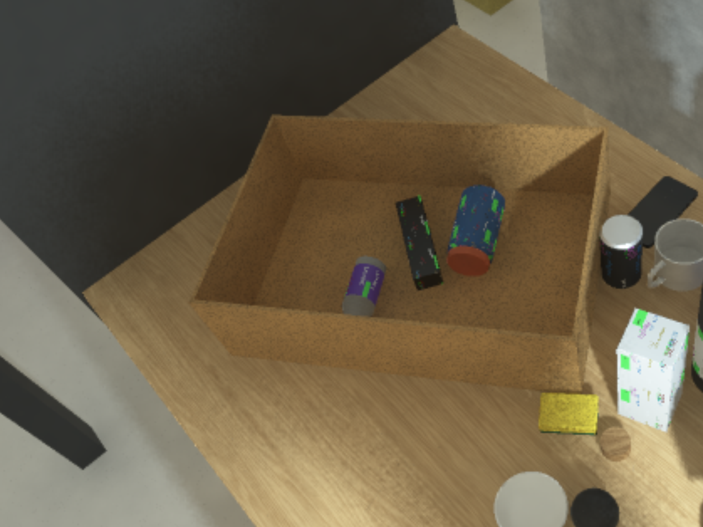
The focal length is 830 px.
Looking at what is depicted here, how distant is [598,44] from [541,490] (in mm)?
1134

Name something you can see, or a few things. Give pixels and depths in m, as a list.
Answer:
- box [418, 244]: 1.444 m
- phone [661, 207]: 1.390 m
- bottle [364, 287]: 1.405 m
- bowl [531, 507]: 1.165 m

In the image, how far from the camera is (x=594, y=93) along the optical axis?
2020 mm

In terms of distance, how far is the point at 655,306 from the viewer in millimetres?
1295

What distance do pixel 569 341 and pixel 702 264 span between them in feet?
0.972

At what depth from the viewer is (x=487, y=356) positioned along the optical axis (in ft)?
3.997

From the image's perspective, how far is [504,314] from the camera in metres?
1.360

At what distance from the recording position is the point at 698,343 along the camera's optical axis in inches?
43.82

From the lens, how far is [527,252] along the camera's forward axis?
141.8cm

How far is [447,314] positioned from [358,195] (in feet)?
1.090

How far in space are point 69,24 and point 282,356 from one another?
0.608 metres

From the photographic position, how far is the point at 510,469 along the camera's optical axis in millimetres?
1210

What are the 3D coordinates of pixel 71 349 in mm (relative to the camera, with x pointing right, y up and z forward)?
(-840, -263, 2655)

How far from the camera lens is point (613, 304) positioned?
131.8 centimetres

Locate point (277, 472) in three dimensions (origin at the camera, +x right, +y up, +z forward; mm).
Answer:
(-113, -324, 1315)
